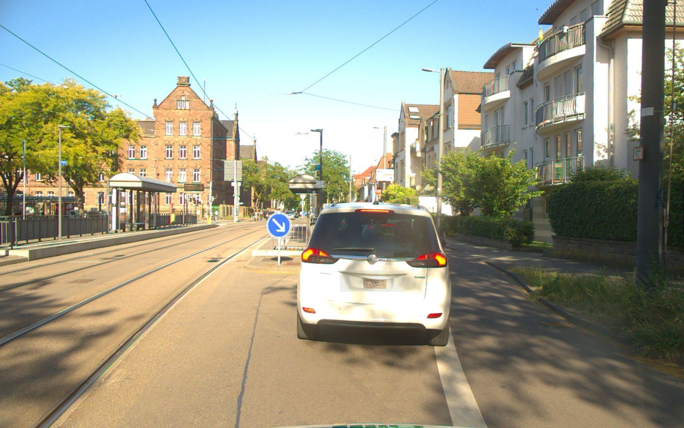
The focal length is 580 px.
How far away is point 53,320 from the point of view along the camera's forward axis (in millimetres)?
8060

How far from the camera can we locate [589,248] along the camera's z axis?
17.0 metres

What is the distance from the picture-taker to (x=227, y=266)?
15.6m

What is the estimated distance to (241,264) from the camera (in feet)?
53.5

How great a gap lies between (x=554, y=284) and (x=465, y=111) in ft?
134

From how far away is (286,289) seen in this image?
11.4m

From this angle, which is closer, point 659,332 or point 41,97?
point 659,332

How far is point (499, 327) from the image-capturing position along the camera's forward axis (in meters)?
8.05

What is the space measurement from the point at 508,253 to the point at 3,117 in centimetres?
4825

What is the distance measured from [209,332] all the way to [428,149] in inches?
2256

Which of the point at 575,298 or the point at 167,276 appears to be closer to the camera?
the point at 575,298

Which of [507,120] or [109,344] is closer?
[109,344]

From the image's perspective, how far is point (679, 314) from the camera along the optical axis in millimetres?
7143

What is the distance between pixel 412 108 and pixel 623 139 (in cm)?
4610

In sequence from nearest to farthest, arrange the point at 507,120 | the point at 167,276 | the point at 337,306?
the point at 337,306, the point at 167,276, the point at 507,120

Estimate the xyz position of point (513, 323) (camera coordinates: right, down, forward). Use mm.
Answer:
(2421, 1574, 8404)

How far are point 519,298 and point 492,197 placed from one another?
2045cm

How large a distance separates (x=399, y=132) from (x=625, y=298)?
62.7 meters

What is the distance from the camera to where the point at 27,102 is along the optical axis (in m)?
52.6

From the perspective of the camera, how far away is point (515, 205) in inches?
1143

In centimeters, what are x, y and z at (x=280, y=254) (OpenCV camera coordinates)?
(-207, 130, 1763)

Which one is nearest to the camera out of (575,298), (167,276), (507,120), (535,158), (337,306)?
(337,306)

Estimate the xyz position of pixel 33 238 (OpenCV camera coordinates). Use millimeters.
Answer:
(-11993, 1021, 21940)
